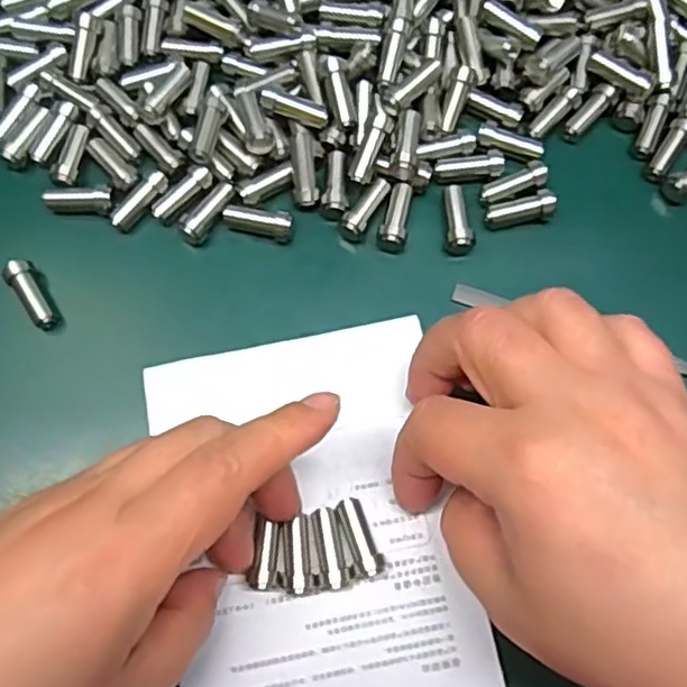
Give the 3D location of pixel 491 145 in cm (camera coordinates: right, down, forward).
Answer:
(5.8, -7.8, 28.3)

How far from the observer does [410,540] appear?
9.82 inches

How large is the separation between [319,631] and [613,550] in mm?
111

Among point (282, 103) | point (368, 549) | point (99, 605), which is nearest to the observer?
point (99, 605)

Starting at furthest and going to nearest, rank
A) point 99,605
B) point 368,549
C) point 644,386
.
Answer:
point 368,549 → point 644,386 → point 99,605

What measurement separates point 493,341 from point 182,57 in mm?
183

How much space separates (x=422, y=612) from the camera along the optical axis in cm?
24.2

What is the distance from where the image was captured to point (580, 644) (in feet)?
0.589

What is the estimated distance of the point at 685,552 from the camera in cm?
17.0

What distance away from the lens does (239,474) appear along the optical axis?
0.621ft

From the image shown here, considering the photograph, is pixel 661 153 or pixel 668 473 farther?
pixel 661 153

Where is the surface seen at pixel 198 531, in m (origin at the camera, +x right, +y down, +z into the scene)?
(-0.037, 0.048, 0.183)

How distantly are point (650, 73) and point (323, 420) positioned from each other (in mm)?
196

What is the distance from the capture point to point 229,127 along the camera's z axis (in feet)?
0.945

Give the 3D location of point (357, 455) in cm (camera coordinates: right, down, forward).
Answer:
(0.5, 4.0, 25.9)

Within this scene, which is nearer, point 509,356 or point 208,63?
point 509,356

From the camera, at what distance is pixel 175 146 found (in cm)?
28.3

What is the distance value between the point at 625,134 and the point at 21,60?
0.250 meters

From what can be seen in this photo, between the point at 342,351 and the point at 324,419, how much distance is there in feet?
0.187

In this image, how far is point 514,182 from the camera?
0.916 ft

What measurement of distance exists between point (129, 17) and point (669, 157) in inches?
8.92

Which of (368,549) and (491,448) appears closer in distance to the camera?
(491,448)

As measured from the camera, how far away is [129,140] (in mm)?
285
